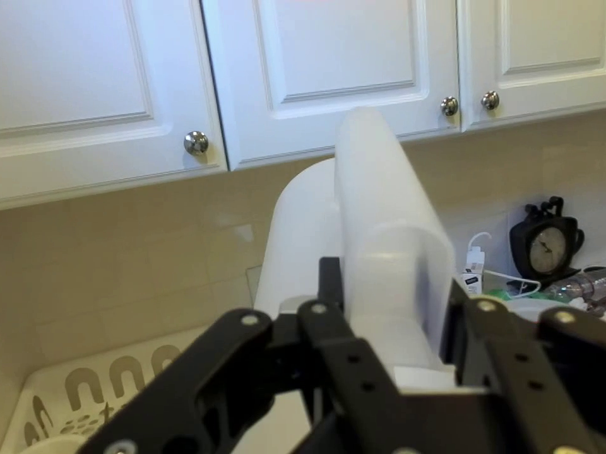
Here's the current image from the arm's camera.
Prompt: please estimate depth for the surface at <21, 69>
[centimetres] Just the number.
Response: 53.9

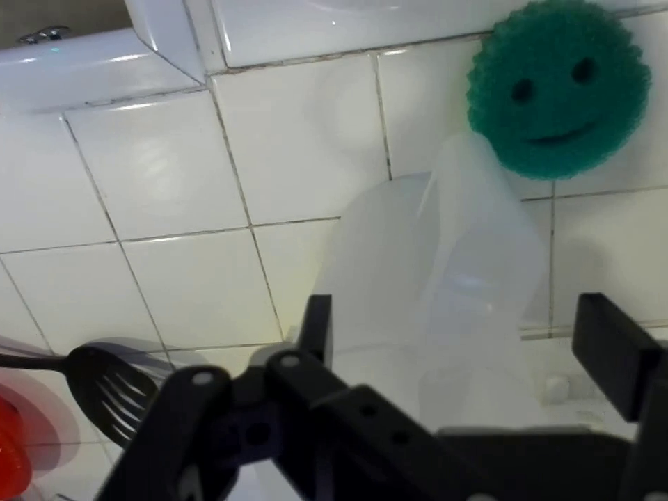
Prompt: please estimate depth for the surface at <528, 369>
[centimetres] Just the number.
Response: 40.1

